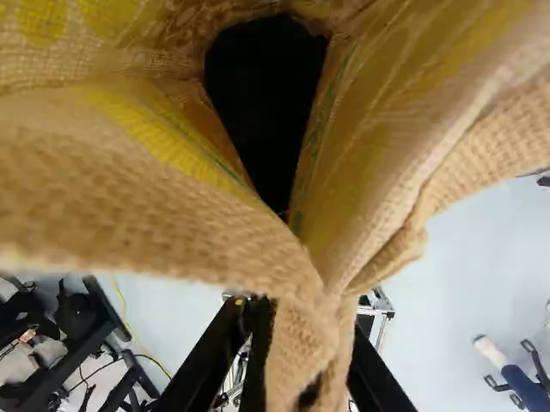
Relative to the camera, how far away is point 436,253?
112.2cm

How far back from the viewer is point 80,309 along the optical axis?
4.357 ft

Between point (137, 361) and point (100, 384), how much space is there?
33.0cm

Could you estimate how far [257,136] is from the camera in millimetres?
191

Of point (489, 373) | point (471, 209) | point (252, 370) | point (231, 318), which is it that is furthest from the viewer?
point (489, 373)

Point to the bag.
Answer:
(155, 190)

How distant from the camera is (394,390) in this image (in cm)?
8.2

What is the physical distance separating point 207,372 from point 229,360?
2.9 cm

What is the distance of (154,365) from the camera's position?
161.0 centimetres

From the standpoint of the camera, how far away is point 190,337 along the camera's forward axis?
1.501m

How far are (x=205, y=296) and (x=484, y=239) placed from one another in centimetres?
166.4

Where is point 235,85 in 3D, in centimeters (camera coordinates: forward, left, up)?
(18.1, 4.2, 11.5)

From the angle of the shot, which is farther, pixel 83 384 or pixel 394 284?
pixel 83 384

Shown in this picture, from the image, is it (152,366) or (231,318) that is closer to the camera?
(231,318)

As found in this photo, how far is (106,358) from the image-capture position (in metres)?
1.622

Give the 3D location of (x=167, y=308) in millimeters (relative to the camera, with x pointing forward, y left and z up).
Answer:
(1438, 820, -655)

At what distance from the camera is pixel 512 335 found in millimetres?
1265

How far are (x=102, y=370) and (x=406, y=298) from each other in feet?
7.745
